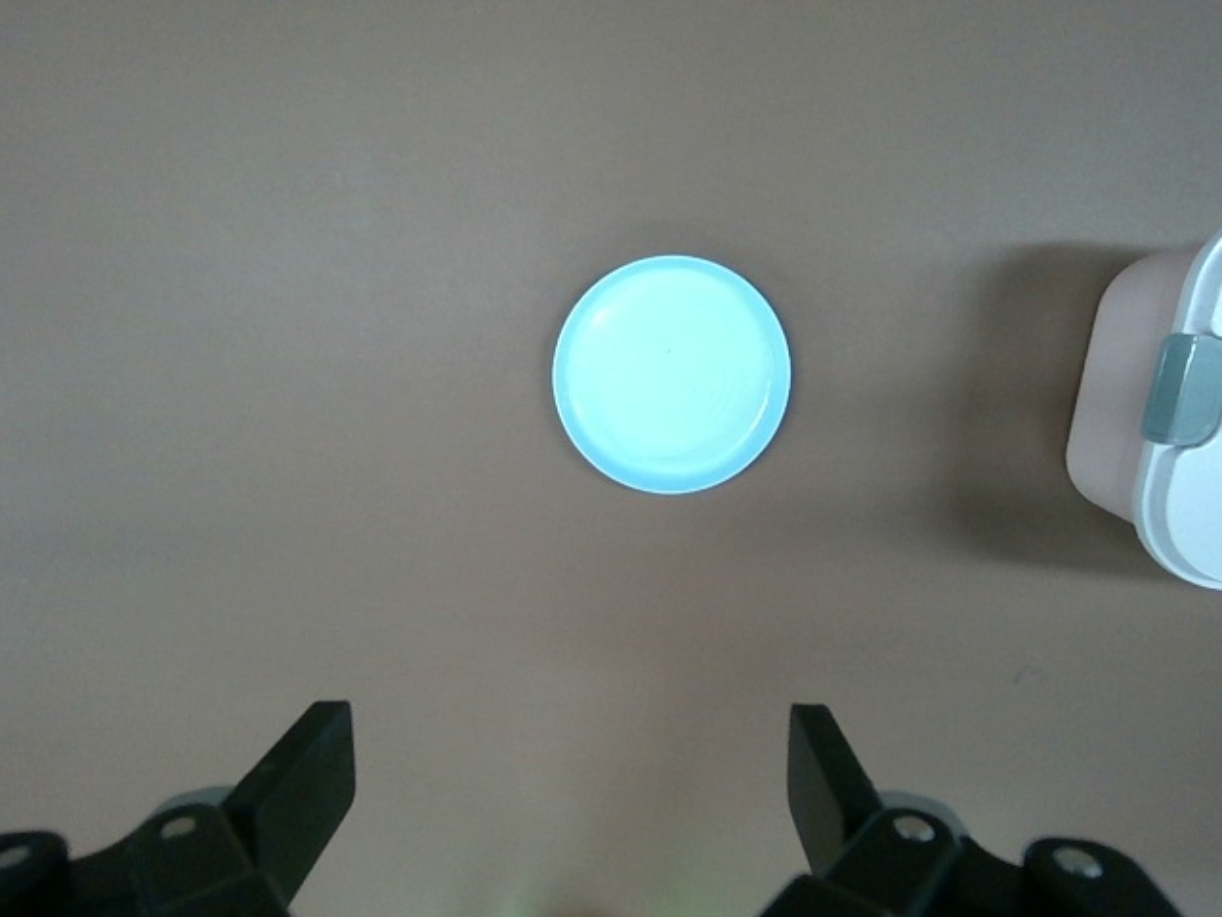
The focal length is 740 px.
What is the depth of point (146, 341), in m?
0.613
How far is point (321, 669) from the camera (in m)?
0.663
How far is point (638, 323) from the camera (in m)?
0.585
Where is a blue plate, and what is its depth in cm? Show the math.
Position in the image: (673, 352)
Edge pixels: (672, 256), (672, 493)
Size in pixels = 493 - 256 = 237 px
Real size ≈ 18.6 cm
Distance = focal length * real size / size in pixels = 740 * 18.6 / 237 = 58.1 cm
